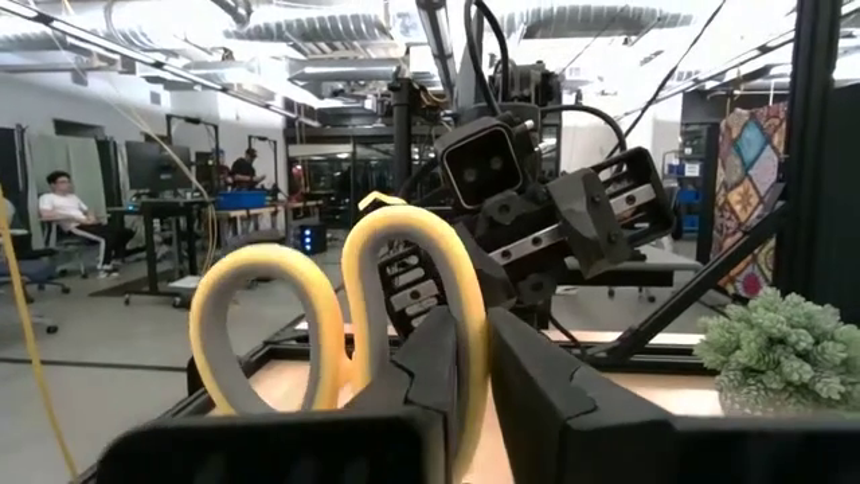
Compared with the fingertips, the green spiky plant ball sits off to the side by 31.8 centimeters to the right.
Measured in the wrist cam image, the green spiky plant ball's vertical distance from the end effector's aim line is 17.3 centimeters down.
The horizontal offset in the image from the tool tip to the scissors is 1.9 centimeters to the left.
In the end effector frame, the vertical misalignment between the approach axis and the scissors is 2.5 centimeters up.
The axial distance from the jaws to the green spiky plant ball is 25.4 centimeters.
